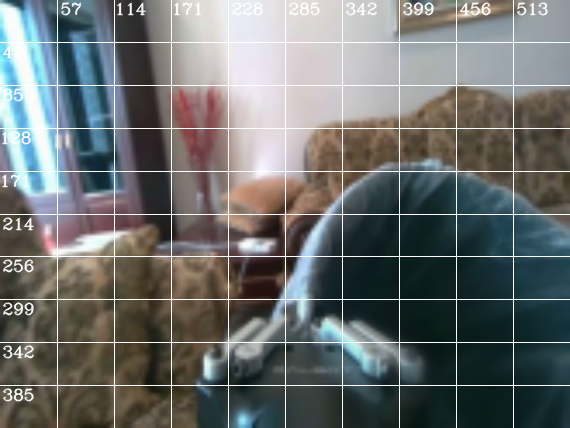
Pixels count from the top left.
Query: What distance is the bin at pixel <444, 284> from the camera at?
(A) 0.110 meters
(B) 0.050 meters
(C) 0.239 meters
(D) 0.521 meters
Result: (C)
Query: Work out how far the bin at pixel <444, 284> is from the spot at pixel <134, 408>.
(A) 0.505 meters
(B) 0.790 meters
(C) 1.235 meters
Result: (B)
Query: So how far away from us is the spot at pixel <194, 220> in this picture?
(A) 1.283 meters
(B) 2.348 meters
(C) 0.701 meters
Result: (B)
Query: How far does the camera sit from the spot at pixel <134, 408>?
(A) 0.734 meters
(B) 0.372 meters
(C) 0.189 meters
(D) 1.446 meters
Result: (A)
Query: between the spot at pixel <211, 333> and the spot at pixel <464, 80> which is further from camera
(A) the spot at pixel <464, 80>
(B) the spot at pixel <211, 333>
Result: (A)
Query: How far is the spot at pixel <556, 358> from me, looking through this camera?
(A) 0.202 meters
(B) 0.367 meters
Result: (A)
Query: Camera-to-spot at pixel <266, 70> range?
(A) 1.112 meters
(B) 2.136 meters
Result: (B)
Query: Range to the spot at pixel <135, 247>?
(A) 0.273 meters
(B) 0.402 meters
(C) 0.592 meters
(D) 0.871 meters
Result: (D)
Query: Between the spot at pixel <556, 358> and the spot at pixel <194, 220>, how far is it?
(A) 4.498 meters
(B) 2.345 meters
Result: (B)
